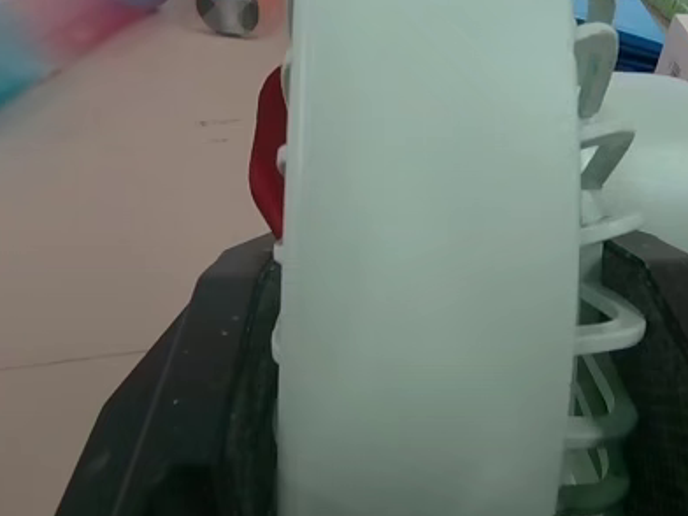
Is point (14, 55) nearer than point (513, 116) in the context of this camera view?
No

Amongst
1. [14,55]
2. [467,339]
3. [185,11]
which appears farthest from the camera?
[185,11]

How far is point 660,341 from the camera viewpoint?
0.066 metres

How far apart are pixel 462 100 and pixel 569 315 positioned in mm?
20

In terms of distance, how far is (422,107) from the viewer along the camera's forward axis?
0.058 meters

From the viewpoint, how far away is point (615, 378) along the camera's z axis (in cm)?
7.2

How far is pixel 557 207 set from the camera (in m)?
0.057

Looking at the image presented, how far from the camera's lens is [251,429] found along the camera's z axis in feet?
0.212

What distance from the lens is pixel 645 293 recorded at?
0.069 metres

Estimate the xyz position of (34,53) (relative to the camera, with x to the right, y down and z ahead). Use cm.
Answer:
(-18.0, -11.9, 40.5)

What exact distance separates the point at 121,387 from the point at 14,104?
423 mm

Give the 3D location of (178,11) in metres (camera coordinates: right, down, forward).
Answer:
(-0.129, -0.191, 0.530)

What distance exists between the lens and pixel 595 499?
6.9 centimetres

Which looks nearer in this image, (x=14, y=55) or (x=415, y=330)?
(x=415, y=330)

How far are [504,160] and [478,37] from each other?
0.037 ft

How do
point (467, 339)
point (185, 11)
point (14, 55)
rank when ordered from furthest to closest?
point (185, 11) → point (14, 55) → point (467, 339)

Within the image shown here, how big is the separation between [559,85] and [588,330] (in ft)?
0.081

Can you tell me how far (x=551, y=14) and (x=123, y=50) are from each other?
47.9cm

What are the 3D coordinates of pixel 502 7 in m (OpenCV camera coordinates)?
(0.014, -0.022, 0.059)

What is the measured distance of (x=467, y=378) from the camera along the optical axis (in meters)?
0.057

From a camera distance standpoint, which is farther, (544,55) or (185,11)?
(185,11)

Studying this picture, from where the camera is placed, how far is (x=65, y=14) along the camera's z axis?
1.392 ft
